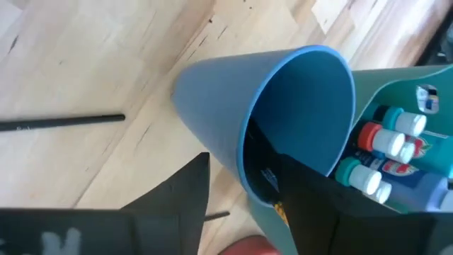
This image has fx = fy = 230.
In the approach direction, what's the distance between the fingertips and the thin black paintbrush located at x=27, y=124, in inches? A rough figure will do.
Approximately 2 in
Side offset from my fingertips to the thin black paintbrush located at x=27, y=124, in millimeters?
Left 143 mm
